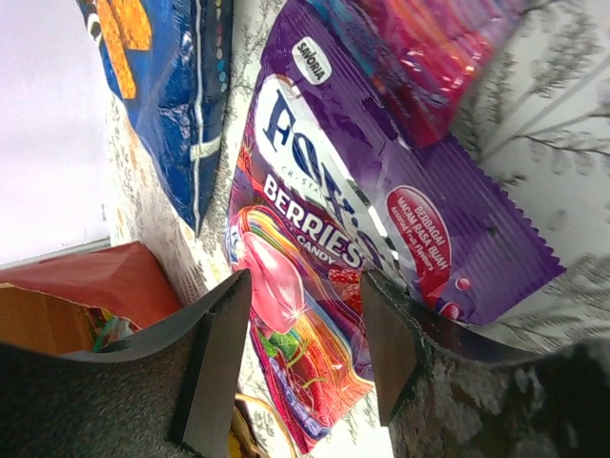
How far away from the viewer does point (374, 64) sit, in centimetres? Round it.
11 cm

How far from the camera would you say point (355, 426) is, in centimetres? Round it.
19 cm

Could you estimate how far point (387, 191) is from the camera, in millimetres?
117 mm

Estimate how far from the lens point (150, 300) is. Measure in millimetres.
358 mm

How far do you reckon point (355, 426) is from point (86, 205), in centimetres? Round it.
72 cm

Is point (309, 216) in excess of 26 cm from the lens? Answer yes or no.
no

